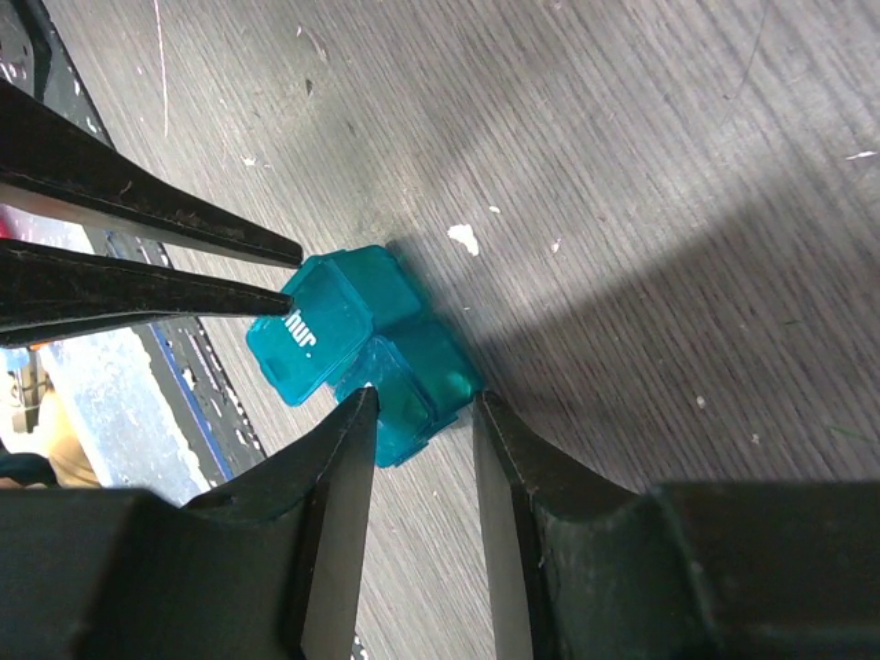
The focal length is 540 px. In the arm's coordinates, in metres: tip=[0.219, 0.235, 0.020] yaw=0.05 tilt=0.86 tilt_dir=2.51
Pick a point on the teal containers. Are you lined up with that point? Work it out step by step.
Teal containers: at (414, 378)
Going straight down, the gripper lands at: (424, 400)
Error right in the picture ≈ 0.003 m
Error up in the picture ≈ 0.010 m
Picture right, in the arm's axes = (cos(yaw), sin(yaw)) = (cos(0.05), sin(0.05)) = (0.999, 0.050)
Picture up, in the arm's axes = (-sin(yaw), cos(yaw)) = (-0.050, 0.999)
Move = error right × picture right + error up × picture up = 0.003 × (0.999, 0.050) + 0.010 × (-0.050, 0.999) = (0.002, 0.010) m
New position = tip + move = (0.219, 0.235) + (0.002, 0.010) = (0.221, 0.245) m
Distance to move = √(0.002² + 0.010²) = 0.010 m
Lined up (within 0.02 m)? 0.010 < 0.02, so yes
